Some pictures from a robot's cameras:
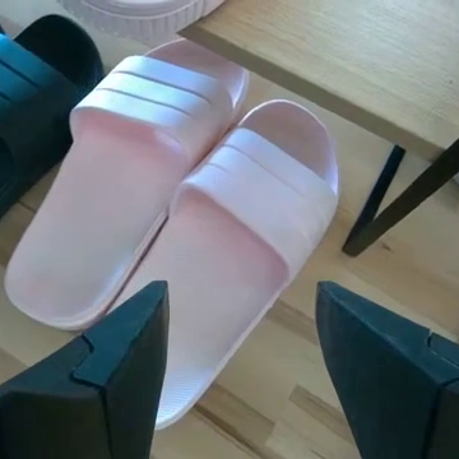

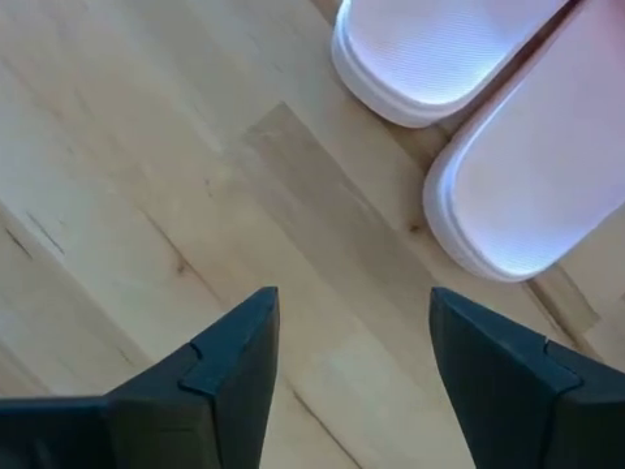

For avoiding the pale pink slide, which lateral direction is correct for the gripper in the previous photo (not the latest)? right
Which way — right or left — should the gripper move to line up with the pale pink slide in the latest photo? right
